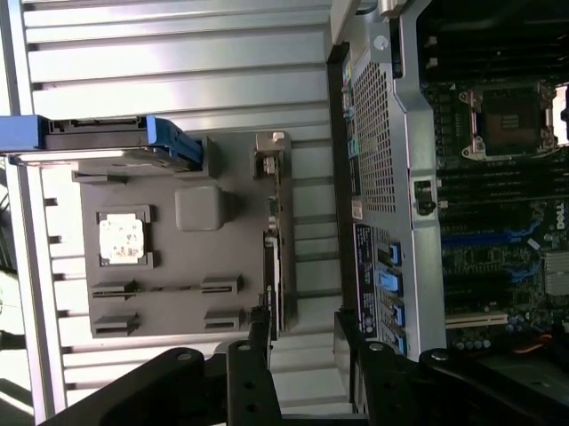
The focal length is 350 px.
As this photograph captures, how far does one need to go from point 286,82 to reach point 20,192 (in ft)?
0.991

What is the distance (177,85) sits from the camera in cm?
36.2

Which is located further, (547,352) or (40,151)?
(547,352)

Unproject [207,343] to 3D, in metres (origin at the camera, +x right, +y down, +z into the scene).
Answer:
(-0.082, 0.137, 0.376)

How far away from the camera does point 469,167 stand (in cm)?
35.0

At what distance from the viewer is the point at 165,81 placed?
361mm

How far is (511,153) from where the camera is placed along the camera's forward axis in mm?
349

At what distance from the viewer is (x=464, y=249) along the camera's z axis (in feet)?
1.167

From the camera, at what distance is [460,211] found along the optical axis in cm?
35.2

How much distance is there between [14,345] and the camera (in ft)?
3.995

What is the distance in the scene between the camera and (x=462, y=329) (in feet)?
1.165

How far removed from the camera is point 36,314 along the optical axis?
0.370 meters

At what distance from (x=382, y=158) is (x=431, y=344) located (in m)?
0.125

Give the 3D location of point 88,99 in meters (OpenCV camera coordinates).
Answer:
(-0.203, -0.123, 0.361)

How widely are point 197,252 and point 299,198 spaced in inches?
4.73

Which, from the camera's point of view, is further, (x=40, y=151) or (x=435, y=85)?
(x=435, y=85)

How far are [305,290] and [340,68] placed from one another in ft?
0.755

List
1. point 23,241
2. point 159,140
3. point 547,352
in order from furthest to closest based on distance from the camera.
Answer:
point 23,241 → point 547,352 → point 159,140

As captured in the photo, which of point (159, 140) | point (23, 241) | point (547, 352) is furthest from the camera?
point (23, 241)

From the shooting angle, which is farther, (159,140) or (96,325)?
(96,325)

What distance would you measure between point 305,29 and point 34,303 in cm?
40.7

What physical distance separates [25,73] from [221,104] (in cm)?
20.5

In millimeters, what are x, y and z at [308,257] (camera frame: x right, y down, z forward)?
(27, 43, 375)
